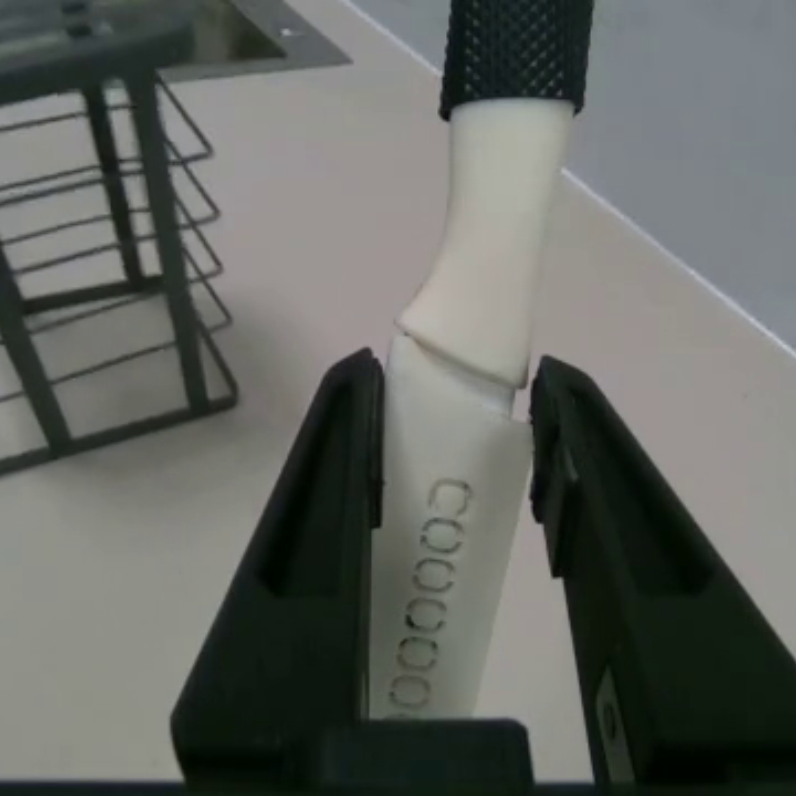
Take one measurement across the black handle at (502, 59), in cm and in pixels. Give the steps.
True size ≈ 2.0 cm
Edge pixels: (445, 59), (587, 59)
Size in the image = 587 - 445 = 142 px
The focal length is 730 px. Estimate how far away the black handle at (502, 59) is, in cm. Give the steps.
Distance from the camera = focal length · true size / size in the image = 730 · 2.0 / 142 = 10.3 cm
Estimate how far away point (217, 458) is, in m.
0.390
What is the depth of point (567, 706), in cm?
33.4
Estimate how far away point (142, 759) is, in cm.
29.8
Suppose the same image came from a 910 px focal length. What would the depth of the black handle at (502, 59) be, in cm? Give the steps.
Distance from the camera = focal length · true size / size in the image = 910 · 2.0 / 142 = 12.8 cm
